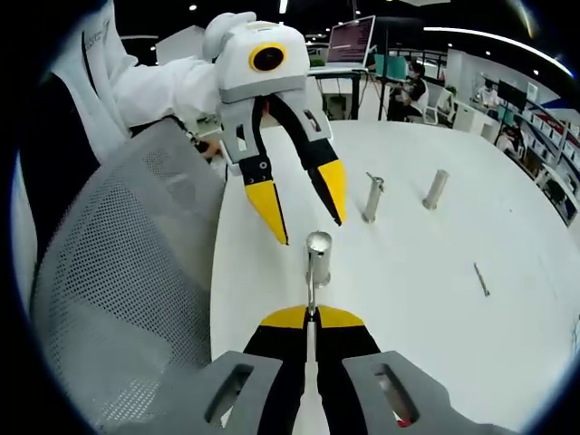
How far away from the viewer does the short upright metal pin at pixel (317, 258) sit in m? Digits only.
0.15
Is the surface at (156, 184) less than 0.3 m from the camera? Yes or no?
yes
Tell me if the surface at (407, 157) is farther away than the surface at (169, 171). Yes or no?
yes
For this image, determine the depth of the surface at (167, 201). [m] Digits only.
0.21
